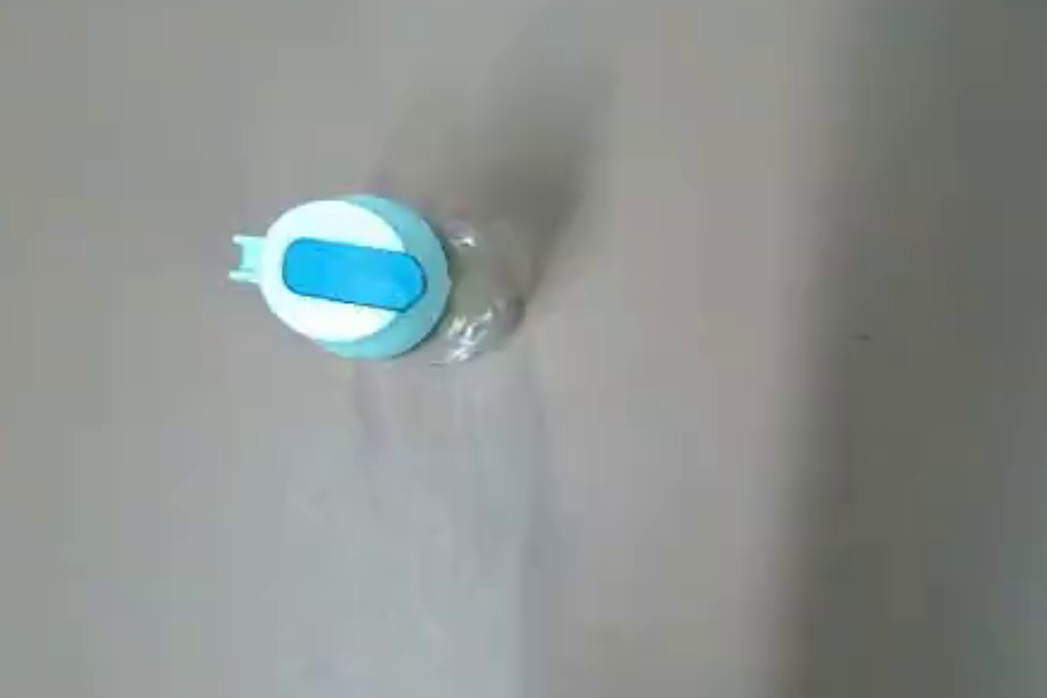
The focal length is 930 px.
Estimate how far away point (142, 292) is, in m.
0.556
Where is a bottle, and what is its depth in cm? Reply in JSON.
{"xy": [362, 273], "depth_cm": 34.5}
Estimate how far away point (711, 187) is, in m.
0.524
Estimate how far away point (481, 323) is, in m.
0.484
